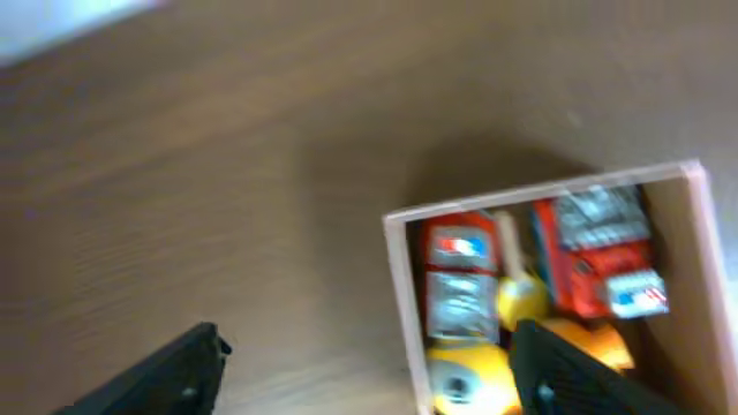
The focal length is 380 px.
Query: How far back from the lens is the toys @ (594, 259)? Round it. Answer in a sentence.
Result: Seen from the camera, the toys @ (594, 259) lie at a depth of 26 cm.
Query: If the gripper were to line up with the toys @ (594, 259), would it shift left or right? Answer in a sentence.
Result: Horizontally, the toys @ (594, 259) are offset from the gripper to the right.
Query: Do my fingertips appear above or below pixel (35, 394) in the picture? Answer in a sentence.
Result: In the picture, the fingertips are above pixel (35, 394).
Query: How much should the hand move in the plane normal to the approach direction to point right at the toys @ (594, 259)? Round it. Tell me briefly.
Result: You'd move 16 cm right and 8 cm down.
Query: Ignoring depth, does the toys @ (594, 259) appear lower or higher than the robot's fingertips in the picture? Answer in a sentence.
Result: In the picture, the toys @ (594, 259) appears higher than the robot's fingertips.
